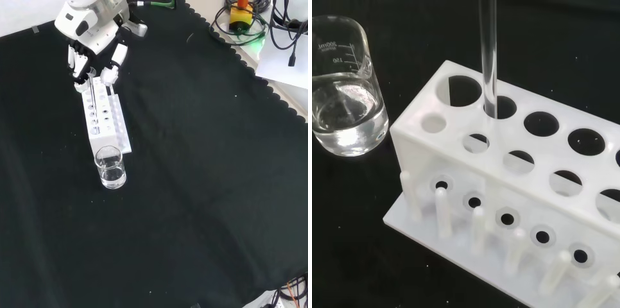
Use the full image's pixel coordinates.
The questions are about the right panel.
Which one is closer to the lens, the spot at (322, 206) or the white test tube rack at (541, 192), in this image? The white test tube rack at (541, 192).
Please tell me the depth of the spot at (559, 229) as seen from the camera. Approximately 292 mm.
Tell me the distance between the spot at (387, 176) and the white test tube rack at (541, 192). Approximately 153 mm.
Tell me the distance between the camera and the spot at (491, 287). Approximately 277 mm.
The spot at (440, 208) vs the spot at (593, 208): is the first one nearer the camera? No.
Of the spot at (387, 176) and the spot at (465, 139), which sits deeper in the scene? The spot at (387, 176).
